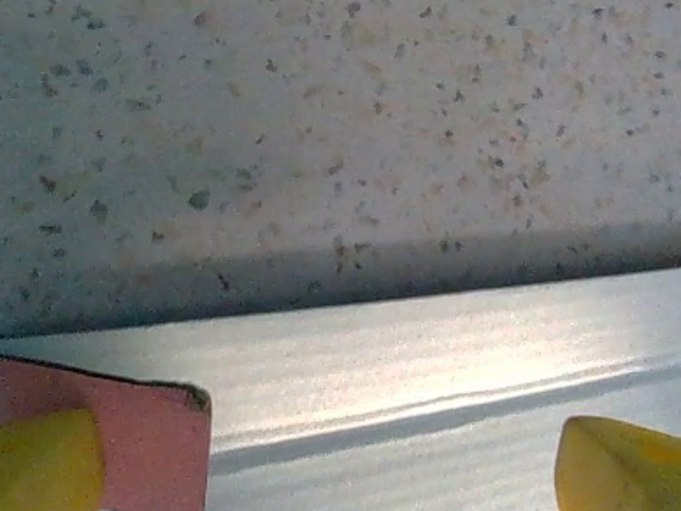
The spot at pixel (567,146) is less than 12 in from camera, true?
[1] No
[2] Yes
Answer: 2
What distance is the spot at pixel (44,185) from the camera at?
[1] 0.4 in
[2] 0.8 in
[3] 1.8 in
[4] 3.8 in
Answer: 4
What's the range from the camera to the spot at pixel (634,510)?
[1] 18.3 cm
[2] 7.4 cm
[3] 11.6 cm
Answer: 2
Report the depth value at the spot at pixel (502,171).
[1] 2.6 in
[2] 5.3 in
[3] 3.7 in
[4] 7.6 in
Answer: 2
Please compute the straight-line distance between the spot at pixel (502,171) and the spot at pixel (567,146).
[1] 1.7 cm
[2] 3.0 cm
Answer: 1
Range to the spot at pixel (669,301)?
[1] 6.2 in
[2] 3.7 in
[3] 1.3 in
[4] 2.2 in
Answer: 1
